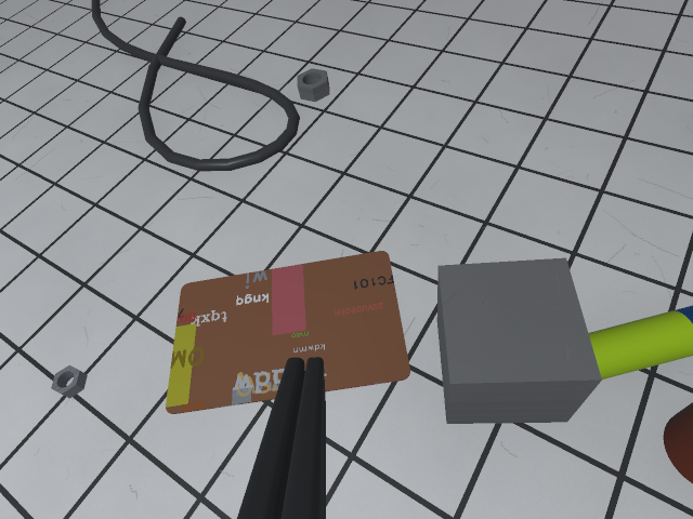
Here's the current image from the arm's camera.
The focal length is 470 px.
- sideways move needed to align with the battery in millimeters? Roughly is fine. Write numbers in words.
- Right by ninety-six millimetres
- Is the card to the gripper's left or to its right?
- Left
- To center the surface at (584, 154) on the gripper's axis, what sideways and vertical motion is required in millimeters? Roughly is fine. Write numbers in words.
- Right by one hundred eleven millimetres; up by twenty-eight millimetres
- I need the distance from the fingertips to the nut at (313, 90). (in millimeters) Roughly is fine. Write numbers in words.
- One hundred eighty-four millimetres
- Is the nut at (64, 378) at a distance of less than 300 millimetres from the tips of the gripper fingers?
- Yes
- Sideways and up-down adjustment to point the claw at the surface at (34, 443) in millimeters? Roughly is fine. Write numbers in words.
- Left by one hundred one millimetres; down by fifty-nine millimetres
